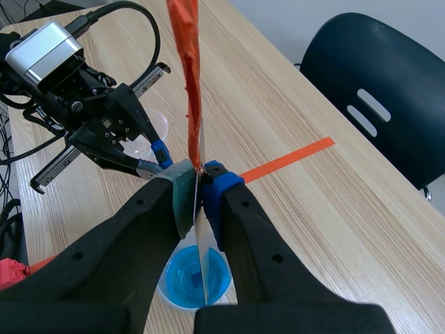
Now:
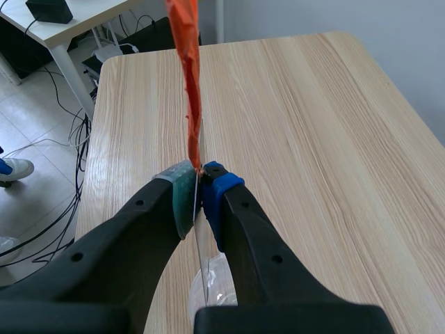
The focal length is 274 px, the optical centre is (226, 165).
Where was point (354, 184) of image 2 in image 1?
[221, 79]
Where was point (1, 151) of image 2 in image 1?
out of view
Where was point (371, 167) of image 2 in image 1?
[231, 68]
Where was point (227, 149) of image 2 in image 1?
[126, 78]
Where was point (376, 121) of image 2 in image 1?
[232, 40]
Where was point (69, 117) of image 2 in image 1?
out of view
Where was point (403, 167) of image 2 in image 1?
[252, 64]
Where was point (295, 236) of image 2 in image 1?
[185, 116]
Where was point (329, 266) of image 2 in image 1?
[208, 127]
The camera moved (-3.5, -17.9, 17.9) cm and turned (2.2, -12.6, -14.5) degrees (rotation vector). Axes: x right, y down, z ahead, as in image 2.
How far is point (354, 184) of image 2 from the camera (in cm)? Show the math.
Same point in image 1: (221, 79)
Lens distortion: small
With the camera's turn undone = (221, 79) rotated by (-2.2, 12.6, 14.5) degrees = (302, 97)
Shift in y = 97 - 184 = -87 px
Pixels from centre = 97 - 165 = -68 px
Depth = (focal length * move down - pixels from centre * move ahead) / shift = (274 * (-17.9) - (-68) * 17.9) / (-87) = (-4904.6 - (-1217.2)) / (-87) = -3687.4 / (-87) = 42.4 cm
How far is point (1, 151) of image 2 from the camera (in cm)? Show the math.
Same point in image 1: out of view, so can't triangulate
Estimated depth: about 141.8 cm
